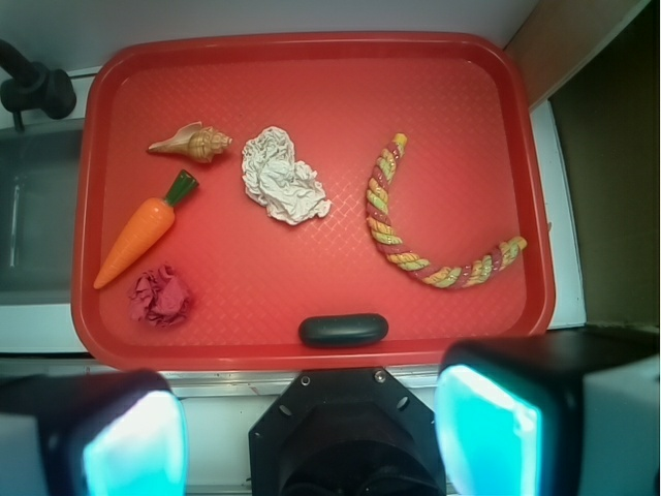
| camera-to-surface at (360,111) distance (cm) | 30.7 |
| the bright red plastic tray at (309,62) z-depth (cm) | 31.2 |
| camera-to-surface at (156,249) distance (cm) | 28.9 |
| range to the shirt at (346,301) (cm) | not in this picture |
